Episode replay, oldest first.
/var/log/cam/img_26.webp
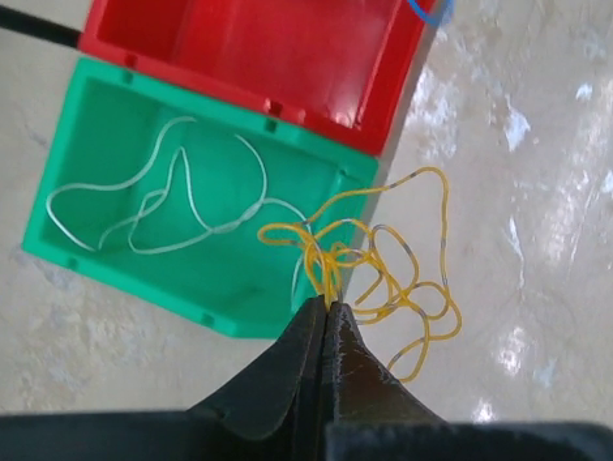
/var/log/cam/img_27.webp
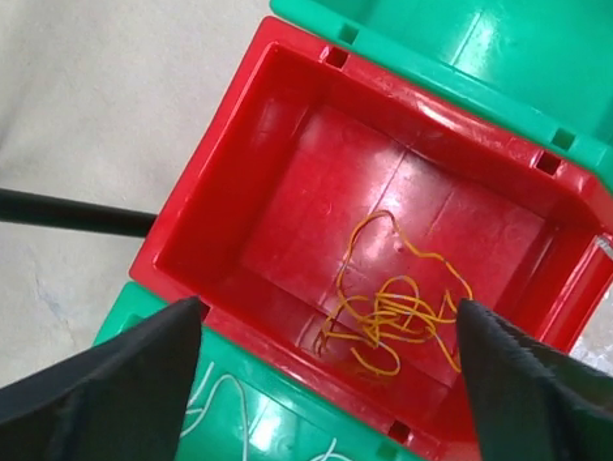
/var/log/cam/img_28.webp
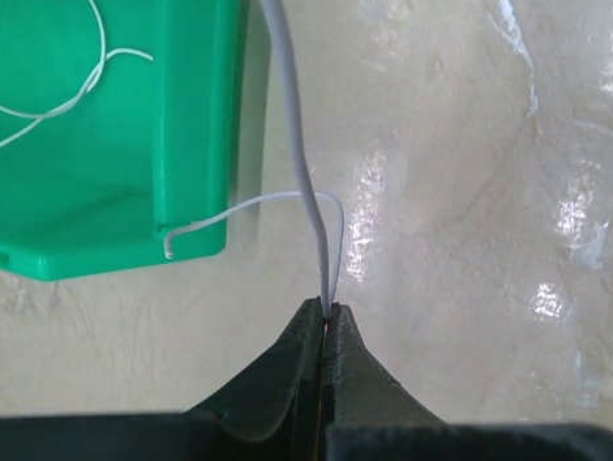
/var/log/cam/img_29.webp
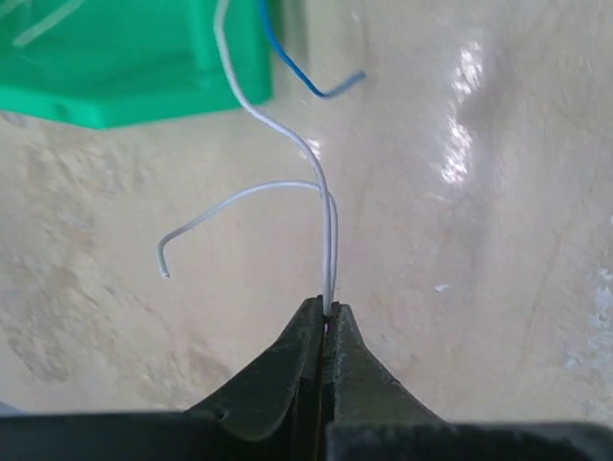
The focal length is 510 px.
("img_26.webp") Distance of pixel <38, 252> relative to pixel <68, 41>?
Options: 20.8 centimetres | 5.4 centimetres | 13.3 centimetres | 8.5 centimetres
13.3 centimetres
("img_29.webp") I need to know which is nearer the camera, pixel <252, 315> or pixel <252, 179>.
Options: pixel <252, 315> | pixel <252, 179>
pixel <252, 179>
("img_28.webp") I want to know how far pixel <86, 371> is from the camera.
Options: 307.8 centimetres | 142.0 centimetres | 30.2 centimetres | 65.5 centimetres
30.2 centimetres
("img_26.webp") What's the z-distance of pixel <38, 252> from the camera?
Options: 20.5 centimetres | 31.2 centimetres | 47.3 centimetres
31.2 centimetres
